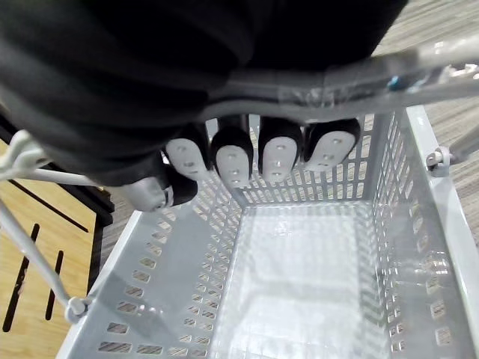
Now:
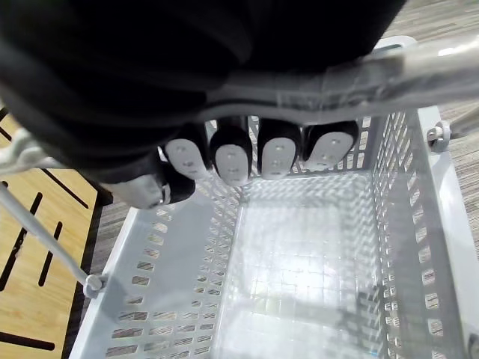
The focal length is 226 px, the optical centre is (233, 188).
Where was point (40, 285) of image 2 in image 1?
[47, 319]
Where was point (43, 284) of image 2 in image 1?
[50, 318]
